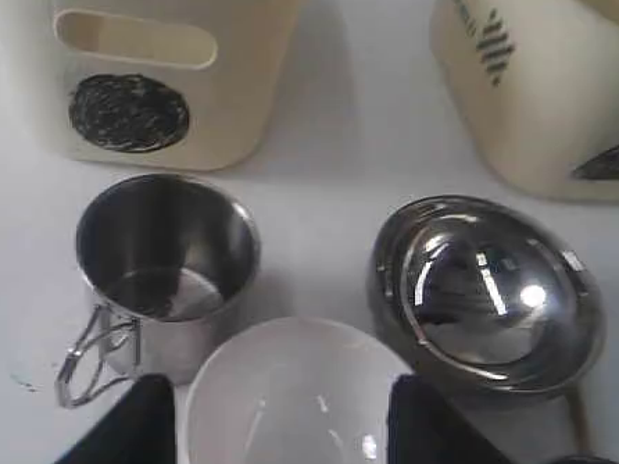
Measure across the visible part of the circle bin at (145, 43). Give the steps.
Physical size ≈ 14.4 cm
Edge pixels: (7, 54), (283, 54)
Size in the image = 283 - 7 = 276 px
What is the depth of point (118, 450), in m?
0.089
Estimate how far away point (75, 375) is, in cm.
33.6
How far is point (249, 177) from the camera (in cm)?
44.4
